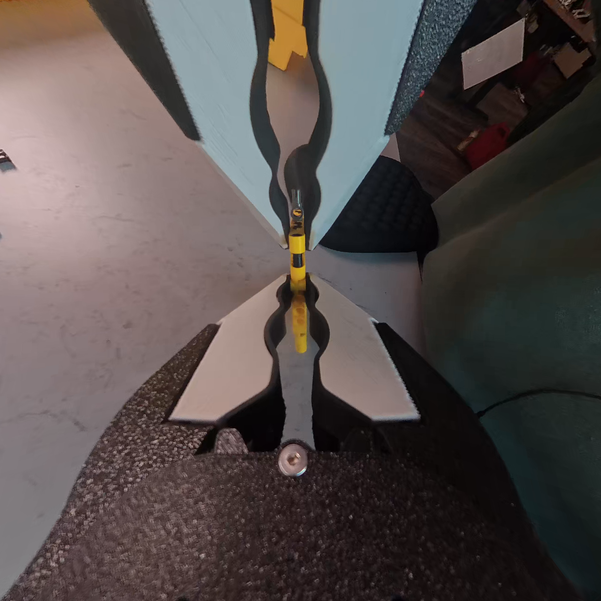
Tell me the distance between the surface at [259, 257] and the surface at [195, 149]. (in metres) 0.116 m
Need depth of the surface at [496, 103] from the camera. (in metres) 2.904 m
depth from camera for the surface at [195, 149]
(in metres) 0.226 m
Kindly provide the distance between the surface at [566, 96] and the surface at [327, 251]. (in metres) 1.980 m
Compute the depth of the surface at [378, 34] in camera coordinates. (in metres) 0.062 m
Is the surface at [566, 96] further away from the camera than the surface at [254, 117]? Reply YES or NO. YES
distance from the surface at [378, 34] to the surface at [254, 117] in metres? 0.038 m
